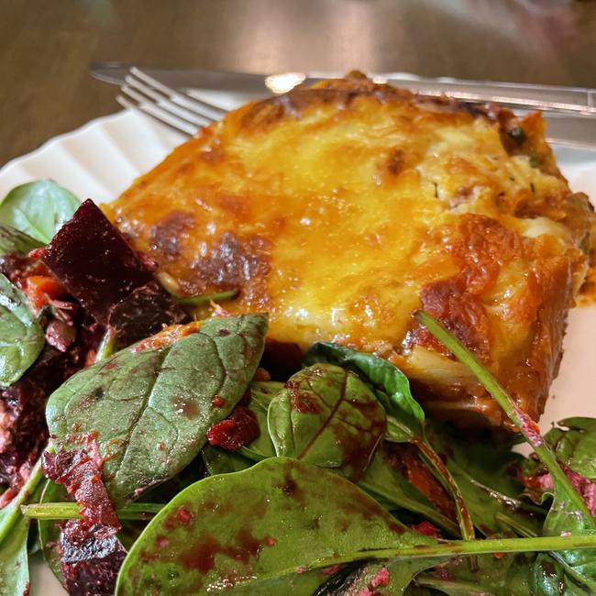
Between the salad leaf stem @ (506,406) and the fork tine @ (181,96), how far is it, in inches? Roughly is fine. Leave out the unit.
7
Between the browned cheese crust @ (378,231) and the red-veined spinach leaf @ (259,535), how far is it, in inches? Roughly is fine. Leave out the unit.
3
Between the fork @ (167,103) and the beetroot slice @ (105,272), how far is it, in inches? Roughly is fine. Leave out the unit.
4
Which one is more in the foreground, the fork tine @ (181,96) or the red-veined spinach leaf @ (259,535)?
red-veined spinach leaf
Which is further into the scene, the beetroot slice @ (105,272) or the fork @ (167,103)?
fork
